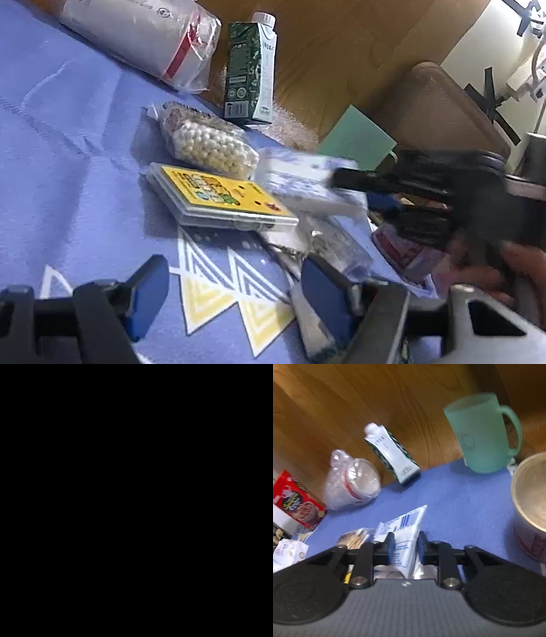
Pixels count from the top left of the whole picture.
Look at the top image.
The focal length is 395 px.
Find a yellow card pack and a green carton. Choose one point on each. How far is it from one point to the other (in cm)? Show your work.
Yellow card pack: at (221, 200), depth ≈ 23.7 cm
Green carton: at (251, 68), depth ≈ 44.1 cm
Difference across the image ≈ 13.7 cm
Depth difference = 44.1 - 23.7 = 20.4 cm
Total distance = √(difference across the image² + depth difference²) = √(13.7² + 20.4²) = 24.6 cm
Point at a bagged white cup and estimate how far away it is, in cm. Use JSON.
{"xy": [147, 25], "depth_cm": 36.0}
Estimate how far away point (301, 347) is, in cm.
19.9
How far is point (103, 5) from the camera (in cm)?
34.4
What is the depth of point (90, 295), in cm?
9.2
